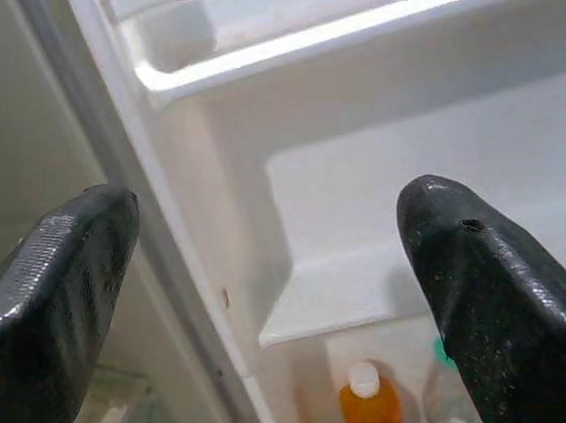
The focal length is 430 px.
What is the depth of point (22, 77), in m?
0.33
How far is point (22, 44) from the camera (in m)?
0.31
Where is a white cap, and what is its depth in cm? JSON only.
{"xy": [362, 375], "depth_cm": 43.4}
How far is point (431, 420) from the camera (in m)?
0.46
